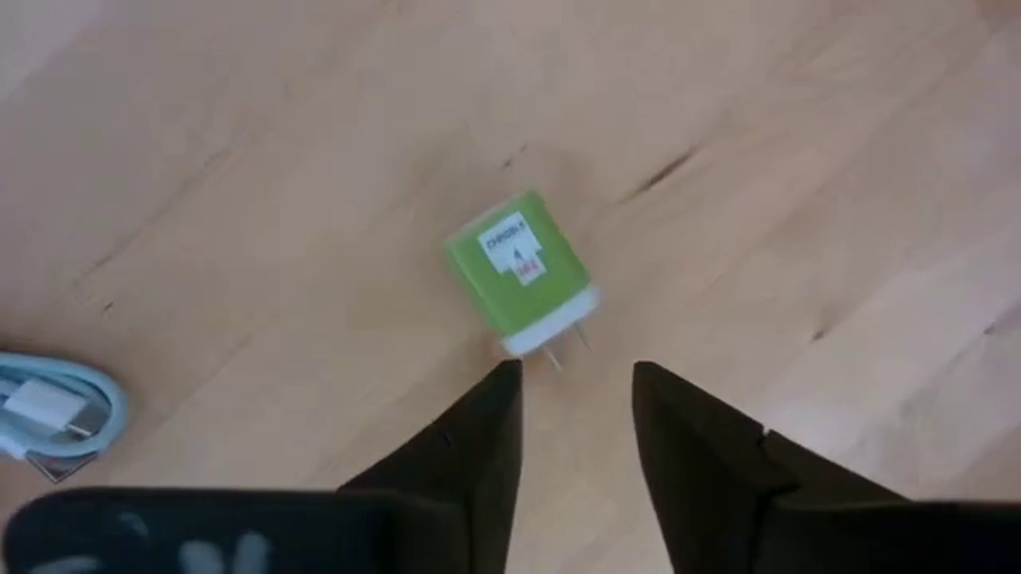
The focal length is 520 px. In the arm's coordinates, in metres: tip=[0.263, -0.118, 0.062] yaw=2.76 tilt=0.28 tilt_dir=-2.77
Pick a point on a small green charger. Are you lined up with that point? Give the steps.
Small green charger: at (519, 273)
Going straight down, the gripper lands at: (534, 350)
Offset right in the image ~ -0.004 m
Offset up in the image ~ 0.021 m
Image right, in the arm's axes = (cos(yaw), sin(yaw)) = (cos(2.76), sin(2.76)) = (-0.928, 0.372)
Image up, in the arm's axes = (-sin(yaw), cos(yaw)) = (-0.372, -0.928)
Move = offset right * image right + offset up * image up = -0.004 * (-0.928, 0.372) + 0.021 * (-0.372, -0.928) = (-0.004, -0.021) m
New position = tip + move = (0.263, -0.118) + (-0.004, -0.021) = (0.259, -0.139) m
Distance to move = sqrt((-0.004)**2 + (-0.021)**2) = 0.021 m
Lined up (within 0.02 m)? 0.021 >= 0.02, so no
